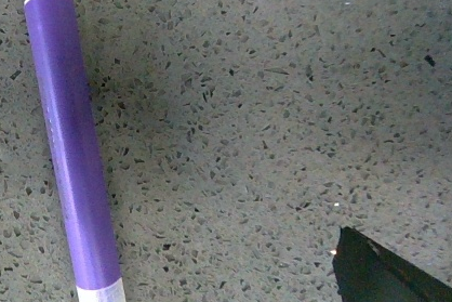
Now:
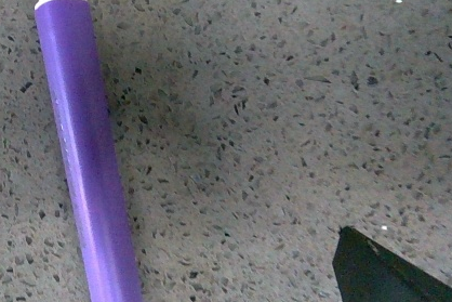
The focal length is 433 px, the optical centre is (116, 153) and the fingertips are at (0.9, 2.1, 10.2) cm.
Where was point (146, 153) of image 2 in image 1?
[123, 136]
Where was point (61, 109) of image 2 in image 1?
[47, 95]
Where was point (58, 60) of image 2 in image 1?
[45, 50]
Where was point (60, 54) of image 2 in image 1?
[46, 45]
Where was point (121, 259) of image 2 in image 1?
[100, 231]
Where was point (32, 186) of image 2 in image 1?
[20, 165]
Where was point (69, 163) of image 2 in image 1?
[54, 143]
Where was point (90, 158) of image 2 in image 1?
[73, 140]
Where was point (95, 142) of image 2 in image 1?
[78, 125]
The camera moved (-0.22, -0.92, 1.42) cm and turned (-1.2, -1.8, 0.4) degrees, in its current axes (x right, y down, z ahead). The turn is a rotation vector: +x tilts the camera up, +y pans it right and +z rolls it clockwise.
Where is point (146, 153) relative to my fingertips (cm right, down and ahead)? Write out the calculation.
In image 1: (123, 136)
Lens distortion: small
With the camera's turn undone = (123, 136) rotated by (1.2, 1.8, -0.4) degrees = (136, 127)
Parallax in y = 127 - 153 = -26 px
Pixels from centre = 127 - 153 = -26 px
Depth = (focal length · move down - pixels from centre · move ahead) / parallax = (433 · (-0.92) - (-26) · 1.42) / (-26) = (-398.36 - (-36.92)) / (-26) = -361.44 / (-26) = 13.9 cm
Right of the camera = (x - centre x) · depth / focal length = (146 - 116) · 13.9 / 433 = 1.0 cm
Down from the camera = (y - centre y) · depth / focal length = (153 - 153) · 13.9 / 433 = 0.0 cm
Offset = (right, down, depth) - fingertips = (1.0, 0.0, 13.9) - (0.9, 2.1, 10.2) = (0.1, -2.1, 3.7) cm
Between the fingers? no
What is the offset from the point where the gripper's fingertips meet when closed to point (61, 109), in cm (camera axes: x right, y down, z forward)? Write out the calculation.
In image 1: (47, 95)
Lens distortion: small
With the camera's turn undone = (47, 95) rotated by (1.2, 1.8, -0.4) degrees = (60, 86)
Parallax in y = 86 - 109 = -23 px
Pixels from centre = 86 - 153 = -67 px
Depth = (focal length · move down - pixels from centre · move ahead) / parallax = (433 · (-0.92) - (-67) · 1.42) / (-23) = (-398.36 - (-95.14)) / (-23) = -303.22 / (-23) = 13.2 cm
Right of the camera = (x - centre x) · depth / focal length = (61 - 116) · 13.2 / 433 = -1.7 cm
Down from the camera = (y - centre y) · depth / focal length = (109 - 153) · 13.2 / 433 = -1.3 cm
Offset = (right, down, depth) - fingertips = (-1.7, -1.3, 13.2) - (0.9, 2.1, 10.2) = (-2.6, -3.4, 3.0) cm
Between the fingers? no
